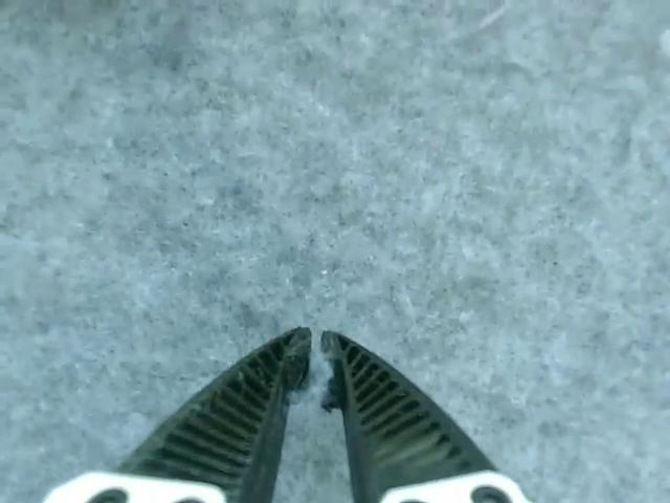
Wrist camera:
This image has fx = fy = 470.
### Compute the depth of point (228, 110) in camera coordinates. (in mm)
148 millimetres.

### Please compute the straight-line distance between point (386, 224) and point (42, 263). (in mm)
105 millimetres.

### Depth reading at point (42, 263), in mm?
144 millimetres.

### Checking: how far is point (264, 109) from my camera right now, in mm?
148 millimetres.

